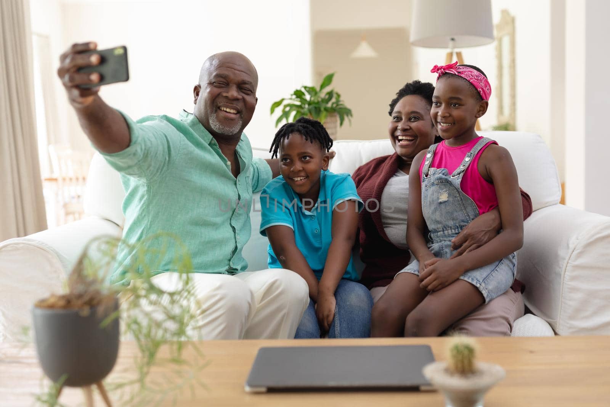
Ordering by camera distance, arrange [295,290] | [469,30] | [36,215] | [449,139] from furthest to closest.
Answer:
1. [36,215]
2. [469,30]
3. [449,139]
4. [295,290]

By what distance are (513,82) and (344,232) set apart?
4146mm

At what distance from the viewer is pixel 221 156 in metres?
1.64

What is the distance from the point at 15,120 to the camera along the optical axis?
145 inches

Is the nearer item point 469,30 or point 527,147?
point 527,147

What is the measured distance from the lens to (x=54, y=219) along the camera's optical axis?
17.7 ft

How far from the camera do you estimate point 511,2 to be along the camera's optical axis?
5250mm

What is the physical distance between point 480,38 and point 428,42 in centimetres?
28

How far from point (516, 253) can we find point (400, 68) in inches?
332

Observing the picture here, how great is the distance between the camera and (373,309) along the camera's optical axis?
1.53 m

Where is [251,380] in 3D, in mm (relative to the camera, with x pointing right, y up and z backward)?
(-81, -268, -824)

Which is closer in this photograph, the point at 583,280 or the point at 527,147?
the point at 583,280

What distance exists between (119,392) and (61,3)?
8.33 m

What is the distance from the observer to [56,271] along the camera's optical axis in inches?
56.7

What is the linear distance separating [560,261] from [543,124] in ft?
11.2

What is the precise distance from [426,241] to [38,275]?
1.11 m

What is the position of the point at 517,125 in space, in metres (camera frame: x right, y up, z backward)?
(2.02, 0.74, -5.16)

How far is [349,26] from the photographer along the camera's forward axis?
347 inches

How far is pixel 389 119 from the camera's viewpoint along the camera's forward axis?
9.70 meters

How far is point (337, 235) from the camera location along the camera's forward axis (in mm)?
1632

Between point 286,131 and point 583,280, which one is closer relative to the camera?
point 583,280

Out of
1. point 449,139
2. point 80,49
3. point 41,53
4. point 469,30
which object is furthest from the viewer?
point 41,53

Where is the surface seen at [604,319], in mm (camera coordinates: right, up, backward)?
(785, -304, -1423)
